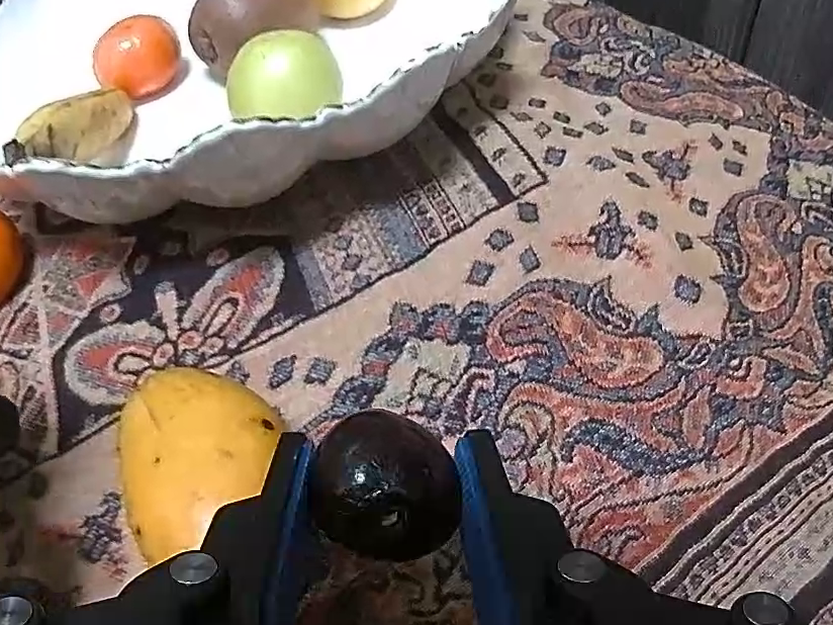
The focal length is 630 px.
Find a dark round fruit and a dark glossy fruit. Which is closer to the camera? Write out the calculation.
Dark round fruit: pixel (382, 485), depth ≈ 10.1 cm
Dark glossy fruit: pixel (253, 2), depth ≈ 25.2 cm
Depths: 10.1 < 25.2
Closer to the camera: dark round fruit
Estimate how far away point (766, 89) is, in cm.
26.5
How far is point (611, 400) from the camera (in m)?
0.180
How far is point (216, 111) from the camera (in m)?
0.275
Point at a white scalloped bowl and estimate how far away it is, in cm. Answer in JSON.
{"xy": [17, 57], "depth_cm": 27.7}
